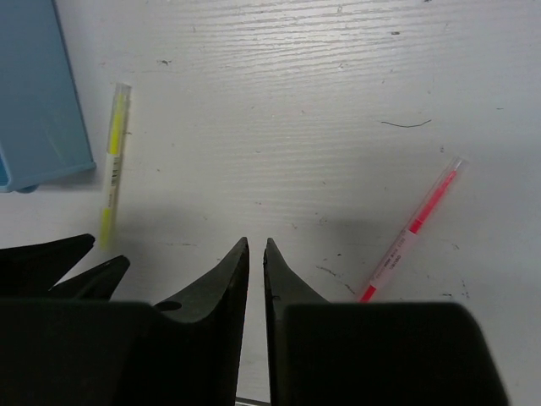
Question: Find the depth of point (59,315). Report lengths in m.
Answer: 0.033 m from the camera.

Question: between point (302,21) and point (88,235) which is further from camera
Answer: Point (88,235), by depth.

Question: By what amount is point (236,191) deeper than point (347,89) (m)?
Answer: Approximately 0.041 m.

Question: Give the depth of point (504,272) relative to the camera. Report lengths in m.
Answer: Approximately 0.214 m.

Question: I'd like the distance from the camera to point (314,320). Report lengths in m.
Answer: Approximately 0.033 m.

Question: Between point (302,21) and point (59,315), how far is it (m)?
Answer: Around 0.210 m.

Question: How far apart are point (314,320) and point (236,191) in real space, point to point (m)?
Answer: Somewhere around 0.215 m.

